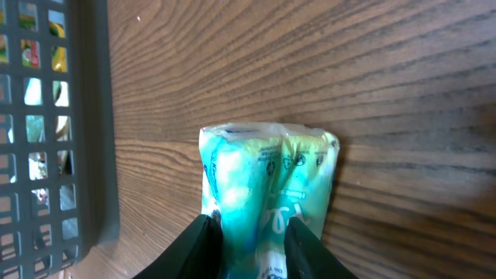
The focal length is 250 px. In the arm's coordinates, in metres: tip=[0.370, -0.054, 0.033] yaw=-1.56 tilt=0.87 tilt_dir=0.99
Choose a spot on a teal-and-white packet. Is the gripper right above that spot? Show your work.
Teal-and-white packet: pixel (266, 174)
Spot straight below the gripper: (246, 228)
Error right in the image ≈ 0.014 m
Error up in the image ≈ 0.023 m
Image right, in the arm's axes = (cos(yaw), sin(yaw)) = (cos(-1.56), sin(-1.56)) = (0.011, -1.000)
Image up, in the arm's axes = (-sin(yaw), cos(yaw)) = (1.000, 0.011)
Move = error right × image right + error up × image up = 0.014 × (0.011, -1.000) + 0.023 × (1.000, 0.011) = (0.023, -0.014) m
New position = tip + move = (0.370, -0.054) + (0.023, -0.014) = (0.393, -0.068) m
Length of the move = √(0.023² + (-0.014)²) = 0.027 m
Lined up (within 0.02 m)? 0.027 ≥ 0.02, so no
